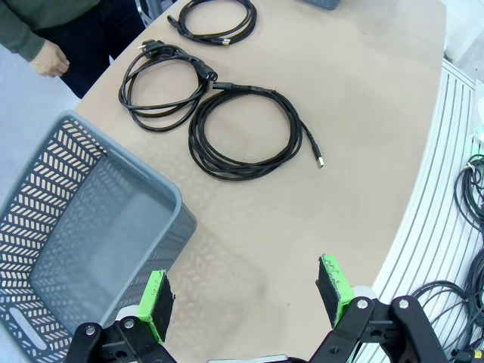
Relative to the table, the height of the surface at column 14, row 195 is one hundred twenty millimetres.
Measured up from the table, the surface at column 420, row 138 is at zero millimetres.
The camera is three hundred seventy-seven millimetres above the table.
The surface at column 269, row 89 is sixteen millimetres above the table.
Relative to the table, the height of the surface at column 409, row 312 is two hundred eighty-seven millimetres.
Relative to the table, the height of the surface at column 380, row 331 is two hundred seventy-nine millimetres.
